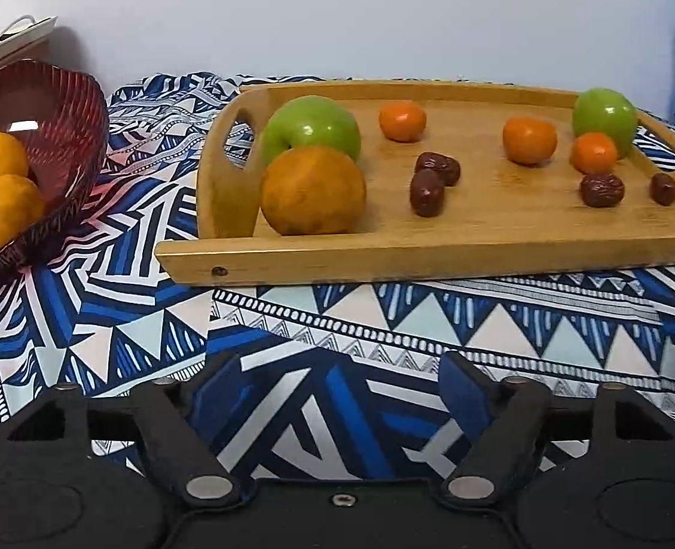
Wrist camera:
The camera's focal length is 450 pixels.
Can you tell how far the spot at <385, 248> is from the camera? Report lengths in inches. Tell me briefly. Close to 7.8 in.
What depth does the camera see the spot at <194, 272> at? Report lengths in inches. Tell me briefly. Around 8.2 in.
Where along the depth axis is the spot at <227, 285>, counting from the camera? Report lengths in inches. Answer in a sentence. It's 8.5 in away.
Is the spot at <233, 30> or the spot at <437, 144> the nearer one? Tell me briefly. Should be the spot at <437, 144>.
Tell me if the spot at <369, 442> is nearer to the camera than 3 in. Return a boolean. False
